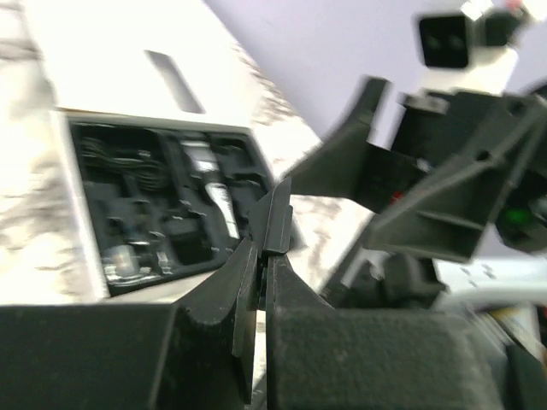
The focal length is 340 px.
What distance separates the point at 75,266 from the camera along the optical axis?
33.7cm

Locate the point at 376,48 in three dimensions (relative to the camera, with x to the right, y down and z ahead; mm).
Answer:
(196, -313, 646)

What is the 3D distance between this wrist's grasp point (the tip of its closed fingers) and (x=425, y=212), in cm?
9.6

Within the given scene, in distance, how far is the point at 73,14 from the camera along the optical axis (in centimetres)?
50.0

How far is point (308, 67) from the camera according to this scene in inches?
28.47

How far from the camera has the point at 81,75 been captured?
428mm

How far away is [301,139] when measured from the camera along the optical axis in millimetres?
706

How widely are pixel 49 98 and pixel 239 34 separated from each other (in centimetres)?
48.4

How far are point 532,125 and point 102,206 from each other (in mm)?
346

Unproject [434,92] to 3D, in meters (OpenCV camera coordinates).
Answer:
(0.118, -0.086, 0.246)

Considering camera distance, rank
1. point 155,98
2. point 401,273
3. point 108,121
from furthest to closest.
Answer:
point 155,98, point 401,273, point 108,121

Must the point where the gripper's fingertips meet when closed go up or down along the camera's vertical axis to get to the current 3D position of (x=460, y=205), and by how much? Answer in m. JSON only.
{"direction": "up", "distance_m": 0.021}

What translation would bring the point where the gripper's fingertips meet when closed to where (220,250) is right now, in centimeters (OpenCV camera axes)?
(-5.9, 3.0, 24.3)

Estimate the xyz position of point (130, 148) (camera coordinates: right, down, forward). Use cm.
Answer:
(-17.1, -7.2, 39.1)

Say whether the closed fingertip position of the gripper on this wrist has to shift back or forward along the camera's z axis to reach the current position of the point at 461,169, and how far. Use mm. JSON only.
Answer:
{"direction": "forward", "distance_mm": 35}

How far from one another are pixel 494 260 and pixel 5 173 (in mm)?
598

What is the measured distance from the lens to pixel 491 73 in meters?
0.23

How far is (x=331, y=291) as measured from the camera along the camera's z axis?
21.14 inches

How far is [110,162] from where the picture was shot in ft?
1.21

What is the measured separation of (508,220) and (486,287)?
169 mm

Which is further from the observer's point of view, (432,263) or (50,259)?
(432,263)

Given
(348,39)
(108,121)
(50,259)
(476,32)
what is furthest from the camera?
(348,39)

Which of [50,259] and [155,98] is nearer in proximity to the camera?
[50,259]

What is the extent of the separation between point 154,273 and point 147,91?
0.29m

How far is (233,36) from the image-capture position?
768 mm

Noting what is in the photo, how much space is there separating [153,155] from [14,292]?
0.640 feet

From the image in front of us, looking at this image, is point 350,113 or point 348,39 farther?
point 348,39
